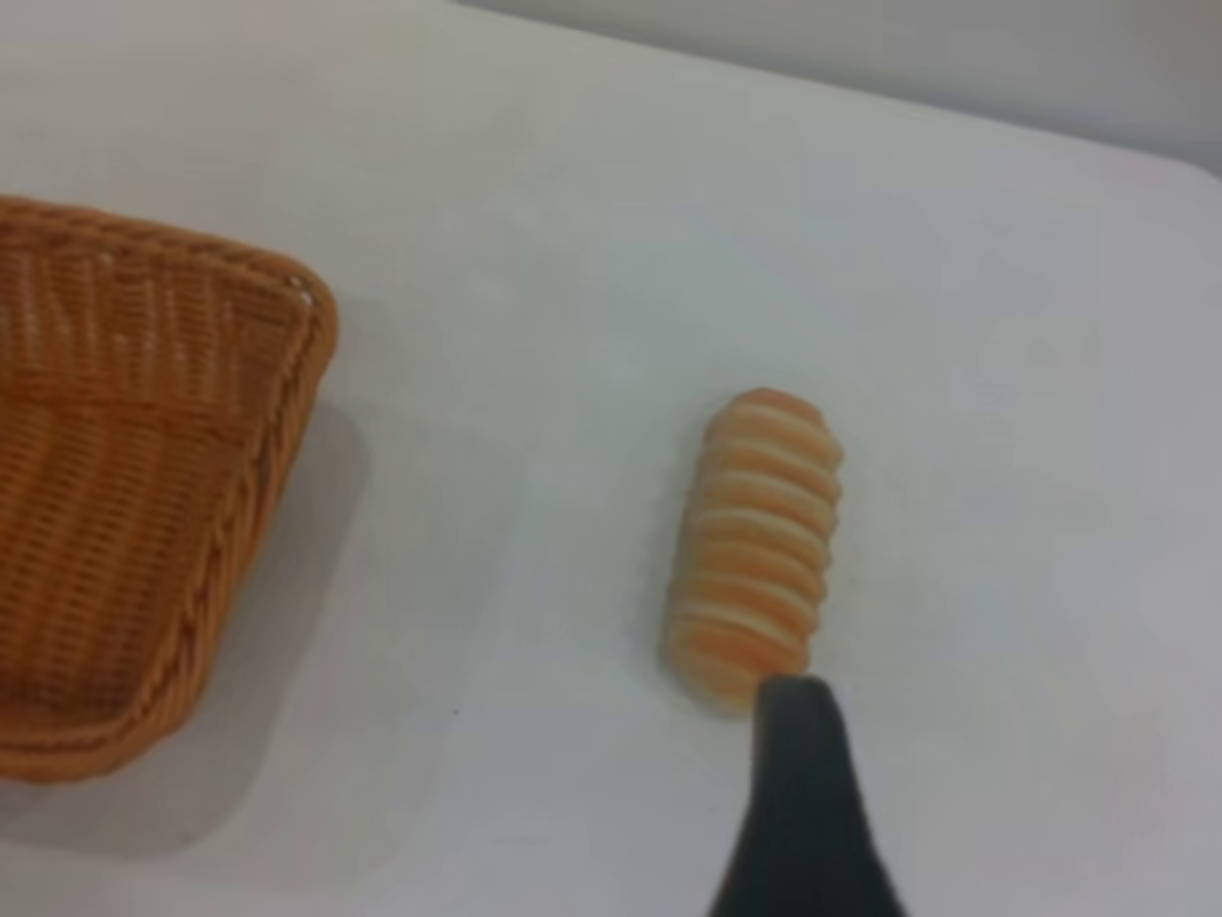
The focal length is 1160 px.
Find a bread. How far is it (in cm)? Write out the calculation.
Location: (749, 587)
Opposite edges: (680, 538), (828, 564)
Apparent size = sqrt((828 - 680)**2 + (564 - 538)**2) = 150 px
Physical size ~ 6.1 cm
Depth = focal length * physical size / apparent size = 1160 * 6.1 / 150 = 47.2 cm
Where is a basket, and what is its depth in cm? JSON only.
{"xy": [167, 352], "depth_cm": 47.1}
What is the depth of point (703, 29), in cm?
68.0
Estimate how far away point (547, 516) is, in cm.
50.0
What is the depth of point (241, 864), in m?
0.413
